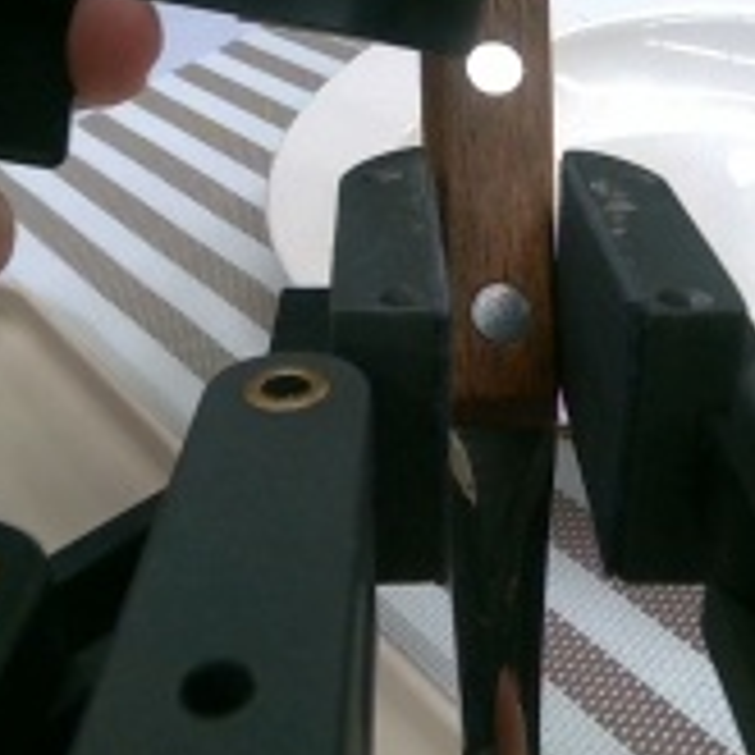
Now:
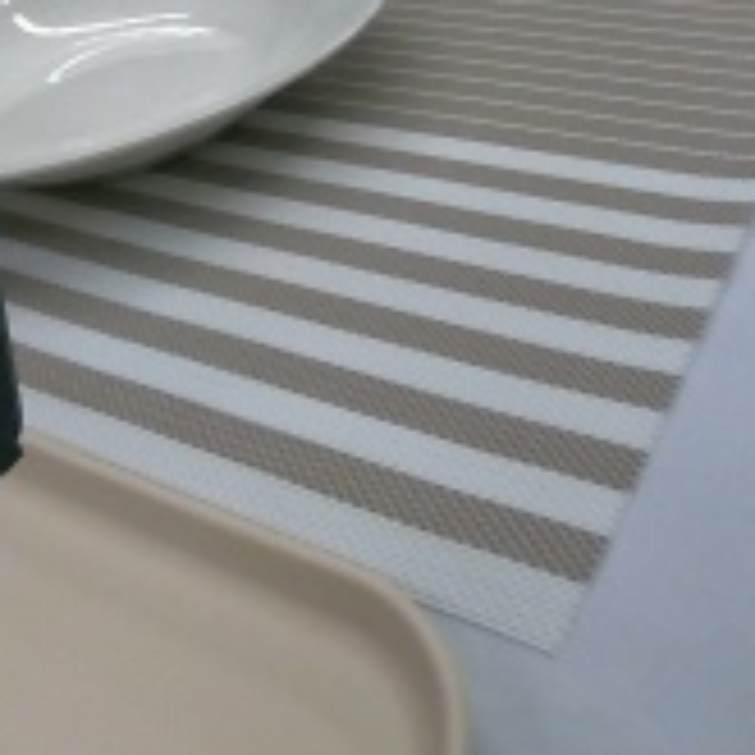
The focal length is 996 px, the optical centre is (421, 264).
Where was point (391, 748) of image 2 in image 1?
out of view
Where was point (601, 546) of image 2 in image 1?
out of view
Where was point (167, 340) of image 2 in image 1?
out of view
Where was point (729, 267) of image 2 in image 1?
out of view
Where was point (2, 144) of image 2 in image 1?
hidden
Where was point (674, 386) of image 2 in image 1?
out of view
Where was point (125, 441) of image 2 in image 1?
out of view
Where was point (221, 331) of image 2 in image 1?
out of view
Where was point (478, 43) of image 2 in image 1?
out of view
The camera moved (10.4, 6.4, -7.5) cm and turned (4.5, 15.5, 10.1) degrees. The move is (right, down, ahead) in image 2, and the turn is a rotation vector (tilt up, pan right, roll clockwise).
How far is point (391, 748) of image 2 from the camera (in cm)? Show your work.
In image 1: out of view, so can't triangulate
Depth ≈ 15.4 cm
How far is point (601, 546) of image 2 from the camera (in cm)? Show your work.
In image 1: out of view, so can't triangulate
Depth ≈ 18.2 cm
